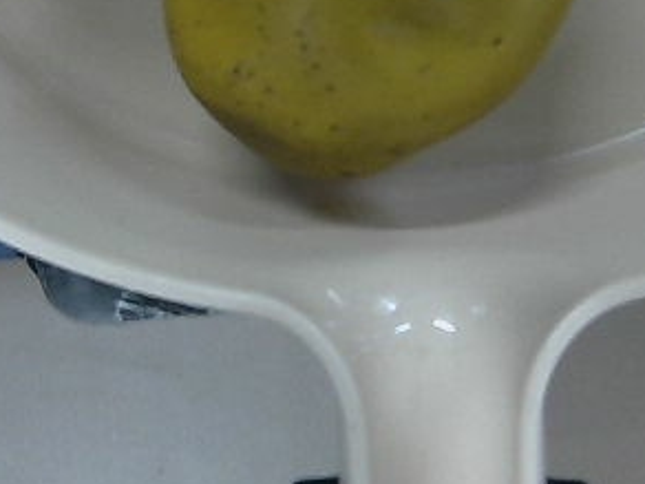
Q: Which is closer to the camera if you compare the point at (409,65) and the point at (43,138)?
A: The point at (409,65).
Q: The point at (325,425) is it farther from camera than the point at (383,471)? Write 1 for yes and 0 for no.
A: 1
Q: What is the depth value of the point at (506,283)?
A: 16.5cm.
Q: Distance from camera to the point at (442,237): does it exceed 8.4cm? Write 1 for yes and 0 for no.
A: 1
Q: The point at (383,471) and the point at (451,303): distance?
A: 2.9cm.
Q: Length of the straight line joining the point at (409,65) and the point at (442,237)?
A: 3.3cm.
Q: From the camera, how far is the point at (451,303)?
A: 16.2cm.
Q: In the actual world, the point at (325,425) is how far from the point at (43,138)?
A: 24.9cm.
